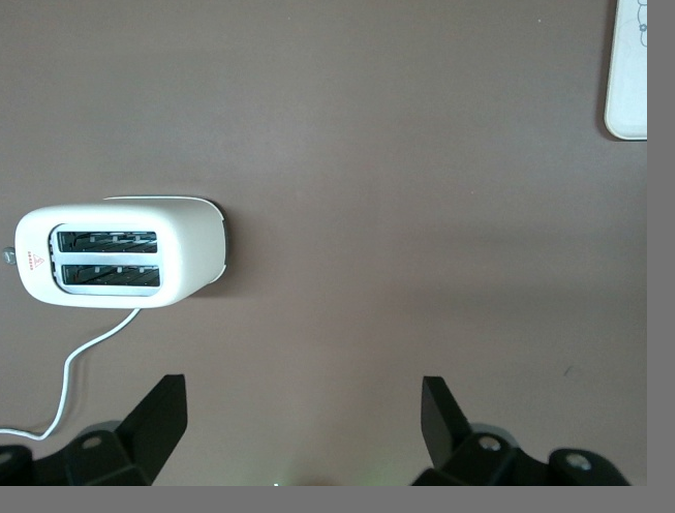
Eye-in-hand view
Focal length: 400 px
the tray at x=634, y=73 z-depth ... 21.0 inches
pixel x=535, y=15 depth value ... 21.2 inches
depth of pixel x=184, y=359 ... 26.3 inches
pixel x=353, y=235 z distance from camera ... 23.9 inches
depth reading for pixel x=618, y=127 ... 21.4 inches
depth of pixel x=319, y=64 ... 22.7 inches
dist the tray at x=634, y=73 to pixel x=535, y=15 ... 6.0 inches
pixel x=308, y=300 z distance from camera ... 24.8 inches
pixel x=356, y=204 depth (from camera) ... 23.6 inches
